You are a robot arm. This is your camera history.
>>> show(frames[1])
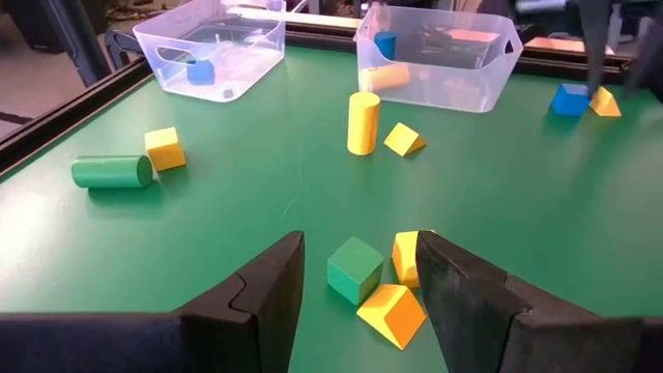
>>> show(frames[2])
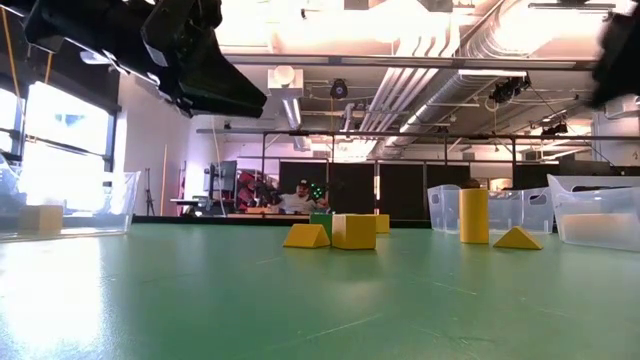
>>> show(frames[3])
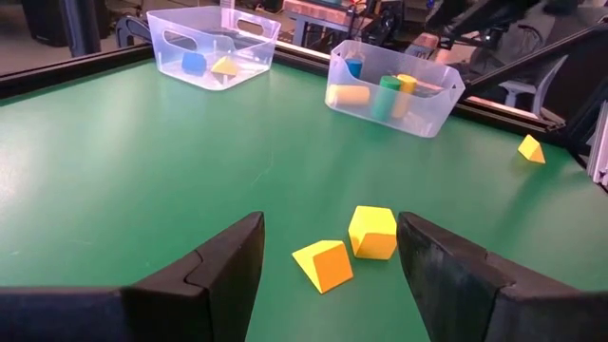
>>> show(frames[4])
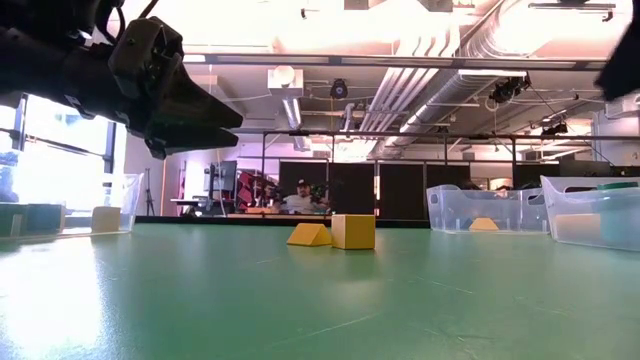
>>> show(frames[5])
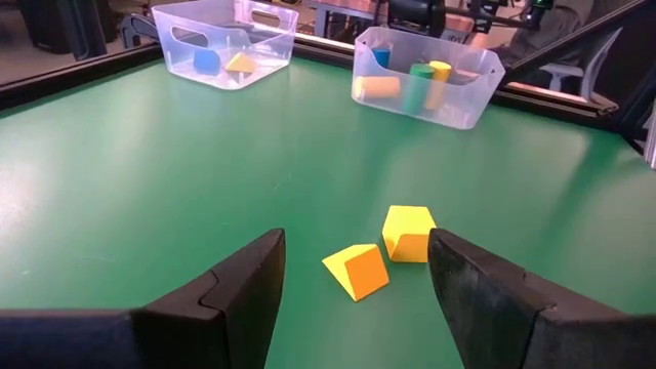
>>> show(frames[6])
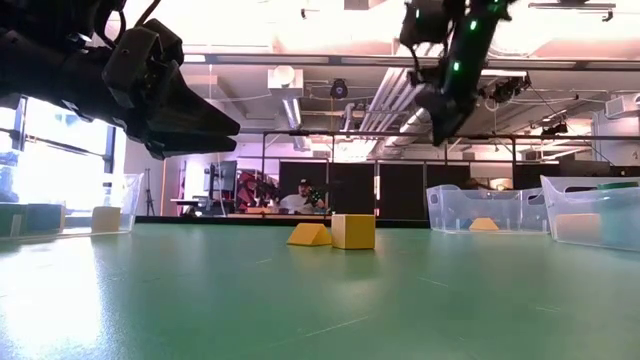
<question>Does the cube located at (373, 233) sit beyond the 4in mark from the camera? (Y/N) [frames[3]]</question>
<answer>Y</answer>
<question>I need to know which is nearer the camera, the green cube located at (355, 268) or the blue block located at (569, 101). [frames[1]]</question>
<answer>The green cube, it seems.</answer>
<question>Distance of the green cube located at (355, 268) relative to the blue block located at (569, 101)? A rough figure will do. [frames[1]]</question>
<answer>It comes to 15in.</answer>
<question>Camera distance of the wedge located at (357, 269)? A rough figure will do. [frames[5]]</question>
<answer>I'd say 9in.</answer>
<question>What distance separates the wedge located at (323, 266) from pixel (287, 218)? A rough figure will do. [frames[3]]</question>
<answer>It comes to 3in.</answer>
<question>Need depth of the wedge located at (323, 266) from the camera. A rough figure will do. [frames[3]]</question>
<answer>About 9in.</answer>
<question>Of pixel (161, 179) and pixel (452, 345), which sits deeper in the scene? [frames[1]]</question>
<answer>Pixel (161, 179) is further away.</answer>
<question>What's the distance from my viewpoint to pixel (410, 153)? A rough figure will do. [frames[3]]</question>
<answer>Around 16in.</answer>
